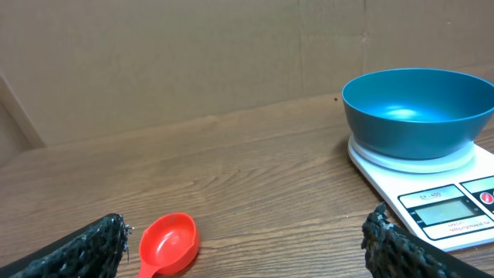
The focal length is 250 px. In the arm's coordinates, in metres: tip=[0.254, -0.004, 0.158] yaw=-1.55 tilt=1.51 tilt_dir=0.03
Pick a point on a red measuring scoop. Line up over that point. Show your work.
Red measuring scoop: at (167, 243)
Going straight down, the gripper lands: below the picture
Gap right in the picture ≈ -0.116 m
Gap up in the picture ≈ 0.121 m
Picture right, in the arm's axes = (cos(yaw), sin(yaw)) = (cos(-1.55), sin(-1.55)) = (0.021, -1.000)
Picture up, in the arm's axes = (-sin(yaw), cos(yaw)) = (1.000, 0.021)
Move = gap right * picture right + gap up * picture up = -0.116 * (0.021, -1.000) + 0.121 * (1.000, 0.021) = (0.119, 0.119) m
New position = tip + move = (0.254, -0.004) + (0.119, 0.119) = (0.373, 0.115) m
Distance to move = sqrt(0.119^2 + 0.119^2) = 0.168 m
Already lined up (within 0.02 m)? 0.168 >= 0.02, so no
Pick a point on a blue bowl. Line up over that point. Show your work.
Blue bowl: at (417, 112)
Going straight down, the gripper lands: below the picture
Gap right in the picture ≈ 0.240 m
Gap up in the picture ≈ 0.280 m
Picture right, in the arm's axes = (cos(yaw), sin(yaw)) = (cos(-1.55), sin(-1.55)) = (0.021, -1.000)
Picture up, in the arm's axes = (-sin(yaw), cos(yaw)) = (1.000, 0.021)
Move = gap right * picture right + gap up * picture up = 0.240 * (0.021, -1.000) + 0.280 * (1.000, 0.021) = (0.285, -0.234) m
New position = tip + move = (0.254, -0.004) + (0.285, -0.234) = (0.539, -0.238) m
Distance to move = sqrt(0.285^2 + (-0.234)^2) = 0.369 m
Already lined up (within 0.02 m)? 0.369 >= 0.02, so no
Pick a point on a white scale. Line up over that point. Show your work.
White scale: at (440, 205)
Going straight down, the gripper lands: below the picture
Gap right in the picture ≈ 0.184 m
Gap up in the picture ≈ 0.128 m
Picture right, in the arm's axes = (cos(yaw), sin(yaw)) = (cos(-1.55), sin(-1.55)) = (0.021, -1.000)
Picture up, in the arm's axes = (-sin(yaw), cos(yaw)) = (1.000, 0.021)
Move = gap right * picture right + gap up * picture up = 0.184 * (0.021, -1.000) + 0.128 * (1.000, 0.021) = (0.132, -0.181) m
New position = tip + move = (0.254, -0.004) + (0.132, -0.181) = (0.386, -0.185) m
Distance to move = sqrt(0.132^2 + (-0.181)^2) = 0.224 m
Already lined up (within 0.02 m)? 0.224 >= 0.02, so no
